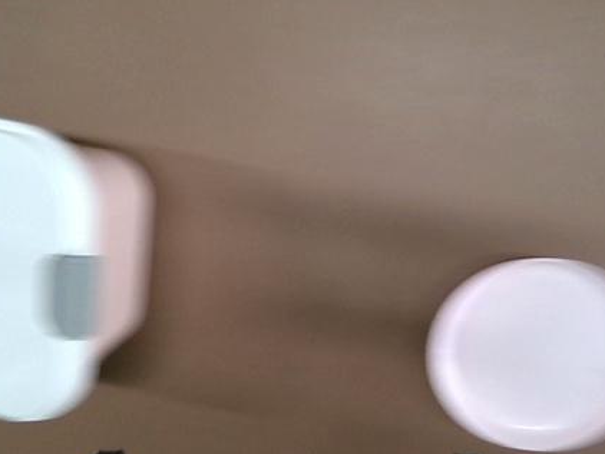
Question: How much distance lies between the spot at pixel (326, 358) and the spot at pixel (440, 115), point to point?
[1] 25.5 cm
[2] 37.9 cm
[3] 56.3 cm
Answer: 1

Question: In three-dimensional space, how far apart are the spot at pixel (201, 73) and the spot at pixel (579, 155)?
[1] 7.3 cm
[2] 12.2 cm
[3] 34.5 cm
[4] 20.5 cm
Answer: 3

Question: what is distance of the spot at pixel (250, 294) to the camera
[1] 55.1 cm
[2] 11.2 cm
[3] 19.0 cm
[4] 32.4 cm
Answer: 1

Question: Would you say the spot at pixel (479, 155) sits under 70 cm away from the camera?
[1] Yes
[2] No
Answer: 1

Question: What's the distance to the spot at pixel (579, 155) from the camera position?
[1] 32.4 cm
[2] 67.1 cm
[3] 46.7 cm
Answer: 3

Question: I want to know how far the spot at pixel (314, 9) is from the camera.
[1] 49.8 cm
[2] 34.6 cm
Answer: 1

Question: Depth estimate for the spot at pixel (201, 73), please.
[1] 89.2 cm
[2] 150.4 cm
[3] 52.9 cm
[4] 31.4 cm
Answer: 3

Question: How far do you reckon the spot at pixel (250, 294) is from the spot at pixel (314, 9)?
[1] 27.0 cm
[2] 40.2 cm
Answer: 1

